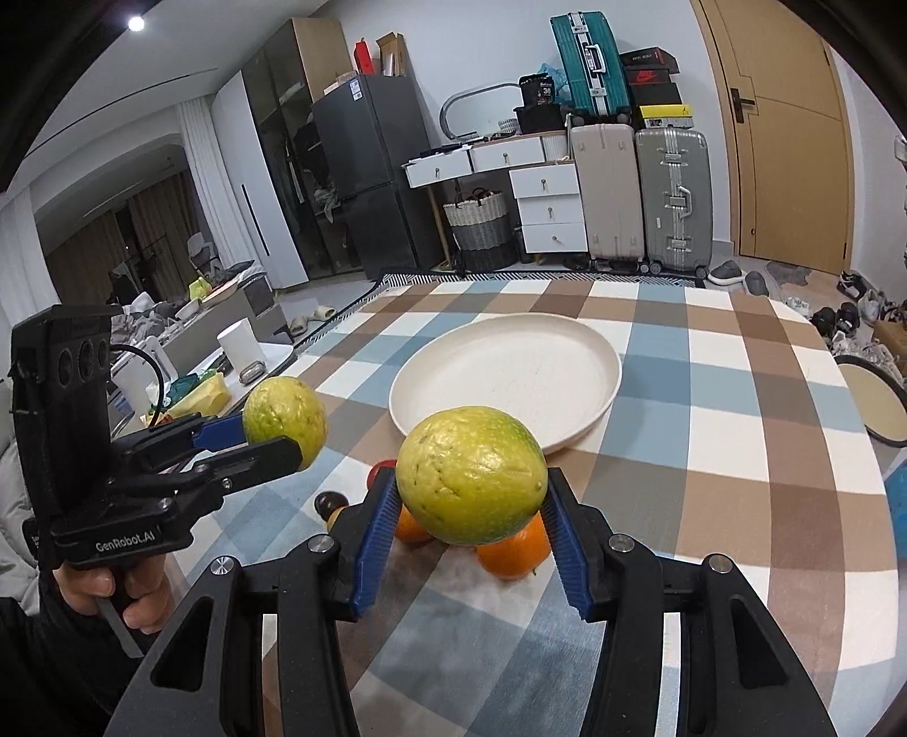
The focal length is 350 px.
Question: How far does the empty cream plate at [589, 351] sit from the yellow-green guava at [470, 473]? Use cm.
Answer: 26.0 cm

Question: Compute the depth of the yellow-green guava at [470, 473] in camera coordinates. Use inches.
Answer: 3.9 in

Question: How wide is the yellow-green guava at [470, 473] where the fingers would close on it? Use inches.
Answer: 1.9 in

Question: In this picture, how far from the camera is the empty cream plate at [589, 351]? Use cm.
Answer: 32.3 cm

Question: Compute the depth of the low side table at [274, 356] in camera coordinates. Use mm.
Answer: 819 mm

